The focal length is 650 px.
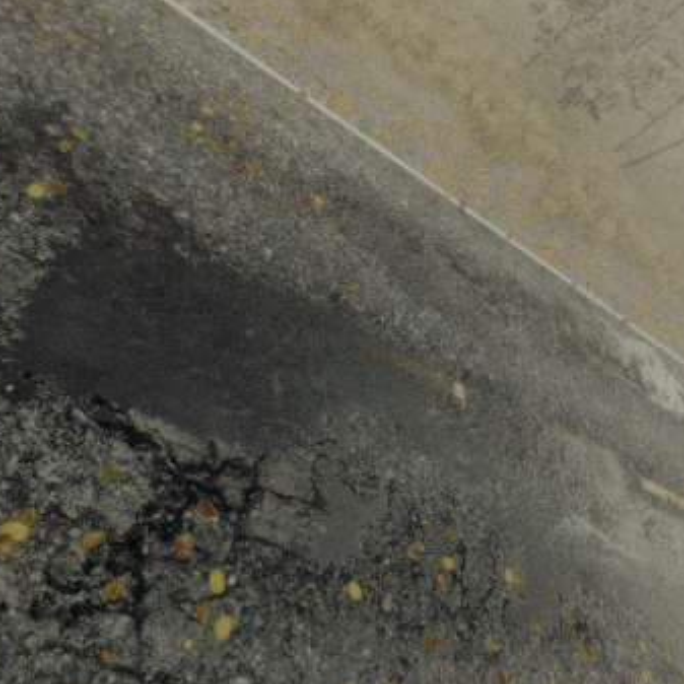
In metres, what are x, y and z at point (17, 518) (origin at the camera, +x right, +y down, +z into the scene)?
(-1.88, 1.03, 4.18)

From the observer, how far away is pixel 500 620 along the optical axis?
6019mm

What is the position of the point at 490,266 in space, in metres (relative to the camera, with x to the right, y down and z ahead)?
(2.19, -1.10, 9.17)

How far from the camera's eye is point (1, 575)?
4012mm

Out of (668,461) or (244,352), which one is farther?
(668,461)

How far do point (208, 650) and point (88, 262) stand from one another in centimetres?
292

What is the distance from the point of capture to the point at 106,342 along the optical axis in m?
5.01

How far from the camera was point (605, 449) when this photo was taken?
8543 millimetres

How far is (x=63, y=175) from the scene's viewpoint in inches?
216

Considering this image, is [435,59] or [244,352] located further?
[435,59]

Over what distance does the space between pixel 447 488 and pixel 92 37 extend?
557 centimetres

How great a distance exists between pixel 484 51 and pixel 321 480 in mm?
11252

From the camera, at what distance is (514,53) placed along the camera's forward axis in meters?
15.0

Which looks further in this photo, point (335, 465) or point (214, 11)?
point (214, 11)

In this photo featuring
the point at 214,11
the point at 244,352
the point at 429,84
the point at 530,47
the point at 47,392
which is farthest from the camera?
the point at 530,47

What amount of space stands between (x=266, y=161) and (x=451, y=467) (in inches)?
151

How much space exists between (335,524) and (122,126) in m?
4.02

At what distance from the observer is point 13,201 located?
5.10 meters

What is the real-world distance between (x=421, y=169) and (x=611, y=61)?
669cm

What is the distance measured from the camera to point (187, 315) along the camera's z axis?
554cm

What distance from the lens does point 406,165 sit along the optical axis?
926 cm

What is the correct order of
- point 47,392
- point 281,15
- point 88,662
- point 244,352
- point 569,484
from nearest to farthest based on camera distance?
point 88,662 < point 47,392 < point 244,352 < point 569,484 < point 281,15

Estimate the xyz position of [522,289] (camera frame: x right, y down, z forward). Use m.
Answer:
(2.75, -0.80, 9.44)
